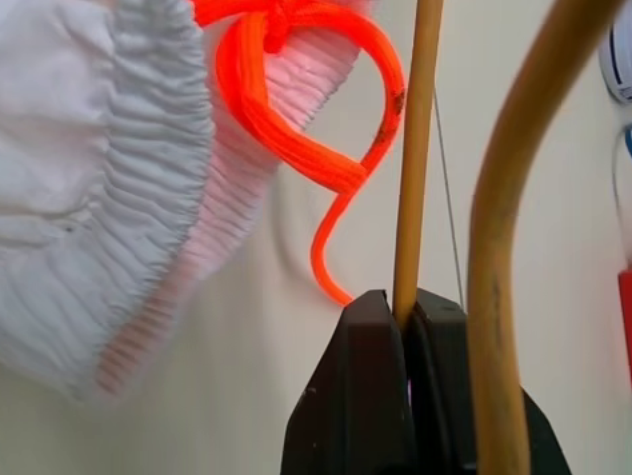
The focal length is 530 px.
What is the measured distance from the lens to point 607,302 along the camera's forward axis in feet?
1.231

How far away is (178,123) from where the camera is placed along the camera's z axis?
0.096 meters

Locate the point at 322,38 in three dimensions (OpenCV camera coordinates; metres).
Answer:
(0.002, -0.046, 0.122)

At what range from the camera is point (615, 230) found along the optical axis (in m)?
0.390

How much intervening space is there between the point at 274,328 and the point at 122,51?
109 millimetres

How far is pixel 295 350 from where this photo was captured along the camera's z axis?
0.183 metres

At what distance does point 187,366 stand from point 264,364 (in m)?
0.028

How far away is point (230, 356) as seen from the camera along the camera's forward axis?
0.168m

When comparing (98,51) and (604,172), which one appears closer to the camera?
(98,51)

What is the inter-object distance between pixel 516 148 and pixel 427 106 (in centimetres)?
3.3

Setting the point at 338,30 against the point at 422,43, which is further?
the point at 338,30

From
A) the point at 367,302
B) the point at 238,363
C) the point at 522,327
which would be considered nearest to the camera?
the point at 367,302

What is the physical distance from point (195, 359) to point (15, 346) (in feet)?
0.224

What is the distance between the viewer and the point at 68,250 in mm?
95

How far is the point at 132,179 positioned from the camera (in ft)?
0.315

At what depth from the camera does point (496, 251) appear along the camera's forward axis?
2.09 inches

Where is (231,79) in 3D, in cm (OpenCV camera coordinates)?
(-1.7, -3.1, 10.5)

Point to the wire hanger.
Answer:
[418, 139]
